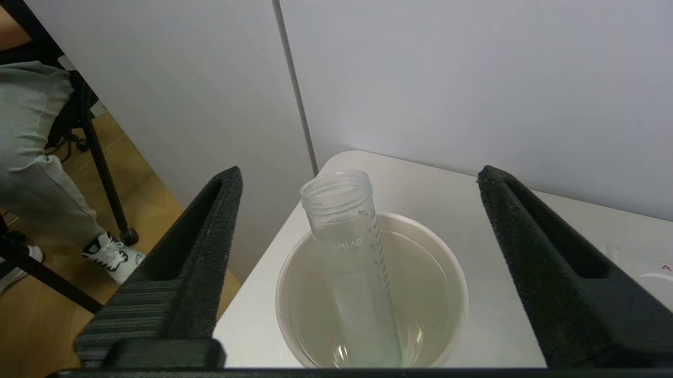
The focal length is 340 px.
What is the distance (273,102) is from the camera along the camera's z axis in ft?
1.25

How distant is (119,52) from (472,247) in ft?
1.63

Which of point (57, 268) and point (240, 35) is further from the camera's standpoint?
point (57, 268)

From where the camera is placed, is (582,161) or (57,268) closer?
(582,161)

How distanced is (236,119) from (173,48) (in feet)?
0.35

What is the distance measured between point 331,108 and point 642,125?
0.24 meters

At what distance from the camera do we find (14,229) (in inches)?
61.07

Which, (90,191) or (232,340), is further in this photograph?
(90,191)

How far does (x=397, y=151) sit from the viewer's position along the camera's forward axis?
330mm

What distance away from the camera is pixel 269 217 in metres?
0.61

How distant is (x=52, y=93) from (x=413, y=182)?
1.19 m

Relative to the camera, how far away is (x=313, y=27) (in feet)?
0.92

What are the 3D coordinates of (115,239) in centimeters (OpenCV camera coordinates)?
(-82.5, 20.0, 127.9)

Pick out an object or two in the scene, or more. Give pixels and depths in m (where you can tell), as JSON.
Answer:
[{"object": "cup", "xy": [451, 294], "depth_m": 0.143}, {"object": "empty tube", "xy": [352, 252]}]

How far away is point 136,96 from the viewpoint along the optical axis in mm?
522

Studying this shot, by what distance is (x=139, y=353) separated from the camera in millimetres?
60

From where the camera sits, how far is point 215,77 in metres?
0.40

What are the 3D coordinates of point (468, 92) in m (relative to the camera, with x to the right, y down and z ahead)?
(0.102, -0.071, 0.253)
